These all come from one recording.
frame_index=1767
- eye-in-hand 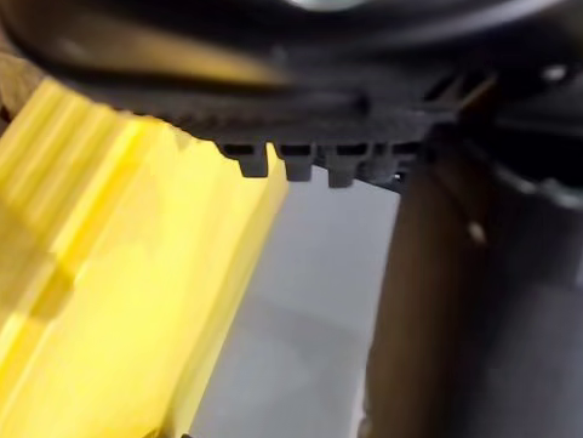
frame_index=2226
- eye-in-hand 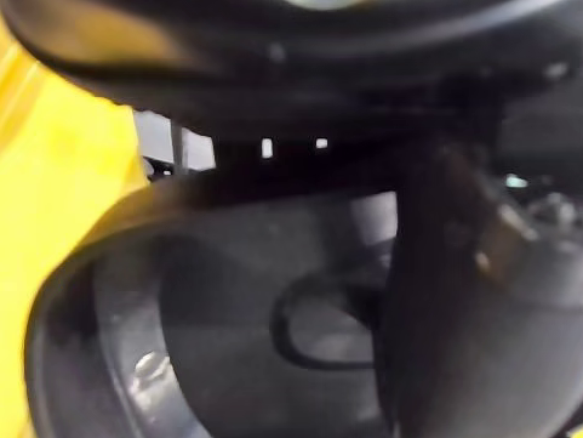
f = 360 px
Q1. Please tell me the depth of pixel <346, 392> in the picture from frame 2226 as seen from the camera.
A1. 4.5 in.

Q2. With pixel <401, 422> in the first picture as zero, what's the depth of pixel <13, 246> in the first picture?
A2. 3.1 in.

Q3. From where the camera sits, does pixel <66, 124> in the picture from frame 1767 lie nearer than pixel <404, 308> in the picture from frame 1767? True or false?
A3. False.

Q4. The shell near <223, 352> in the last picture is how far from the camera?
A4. 4.4 in.

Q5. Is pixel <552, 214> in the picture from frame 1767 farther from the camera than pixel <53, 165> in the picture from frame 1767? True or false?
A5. False.

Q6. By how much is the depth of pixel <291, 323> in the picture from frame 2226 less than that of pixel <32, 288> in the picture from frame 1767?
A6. 1.5 in.

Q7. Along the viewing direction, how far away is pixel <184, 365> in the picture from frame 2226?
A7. 4.5 in.

